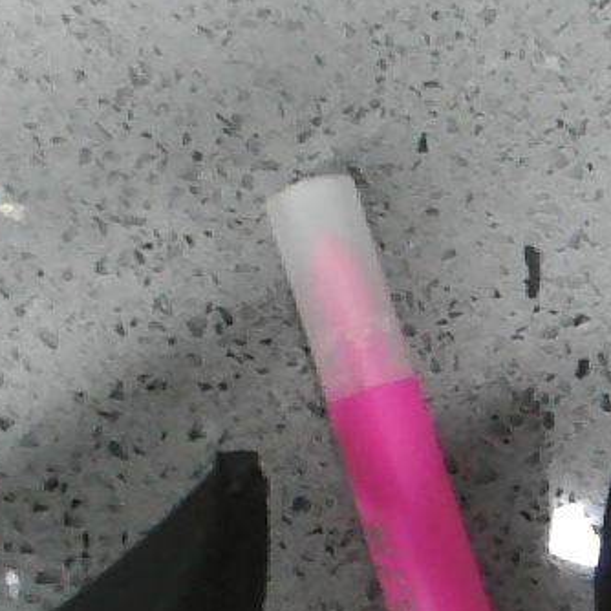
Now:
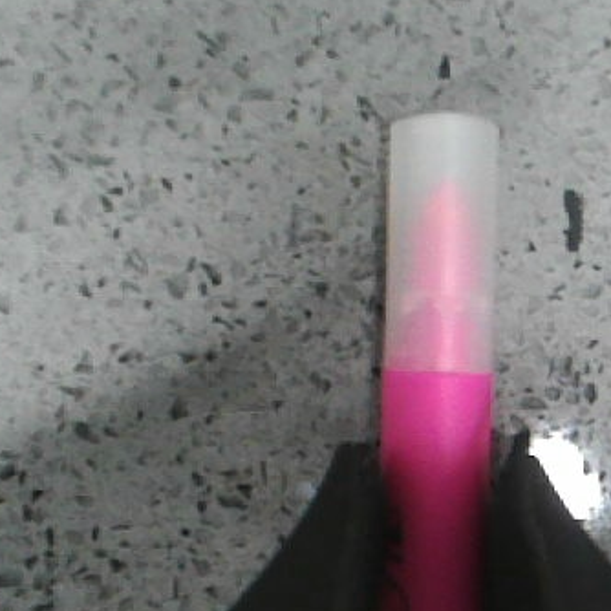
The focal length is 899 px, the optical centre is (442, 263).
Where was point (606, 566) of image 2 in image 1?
on the gripper
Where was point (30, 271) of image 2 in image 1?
[74, 313]
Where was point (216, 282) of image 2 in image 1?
[229, 323]
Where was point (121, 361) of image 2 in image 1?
[149, 389]
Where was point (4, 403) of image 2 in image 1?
[50, 424]
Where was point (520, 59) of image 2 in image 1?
[486, 136]
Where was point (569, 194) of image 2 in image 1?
[529, 250]
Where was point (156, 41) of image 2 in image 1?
[182, 122]
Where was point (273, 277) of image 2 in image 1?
[277, 318]
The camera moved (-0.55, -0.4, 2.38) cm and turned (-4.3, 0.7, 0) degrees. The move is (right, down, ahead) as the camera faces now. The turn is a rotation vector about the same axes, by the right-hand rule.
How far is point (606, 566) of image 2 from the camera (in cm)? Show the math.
Same point in image 1: it moves with the camera, so can't triangulate
Depth ≈ 8.7 cm
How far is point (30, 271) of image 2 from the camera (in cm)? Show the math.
Same point in image 1: (74, 313)
Lens distortion: small
Corrected for the turn = (74, 313) rotated by (4.3, -0.7, 0) degrees = (62, 246)
Disparity in x = 62 - 30 = 32 px
Pixels from centre = 62 - 442 = -380 px
Depth = (focal length * move right - pixels from centre * move ahead) / disparity = (899 * (-0.55) - (-380) * 2.38) / 32 = (-494.45 - (-904.4)) / 32 = 409.95 / 32 = 12.8 cm
